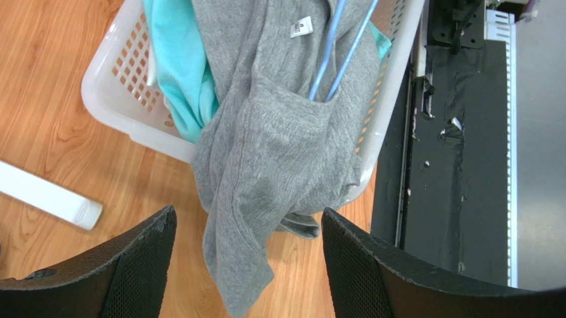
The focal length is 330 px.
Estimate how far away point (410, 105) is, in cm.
41.6
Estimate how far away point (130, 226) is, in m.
0.359
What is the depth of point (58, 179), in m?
0.368
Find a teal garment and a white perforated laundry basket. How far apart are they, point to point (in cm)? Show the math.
Teal garment: pixel (184, 76), depth ≈ 28.3 cm
White perforated laundry basket: pixel (124, 103), depth ≈ 32.1 cm
Difference in the image plane ≈ 6.9 cm
Depth difference = 32.1 - 28.3 = 3.8 cm
Total distance = √(difference in the image plane² + depth difference²) = √(6.9² + 3.8²) = 7.9 cm
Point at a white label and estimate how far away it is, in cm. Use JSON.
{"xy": [302, 26], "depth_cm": 25.1}
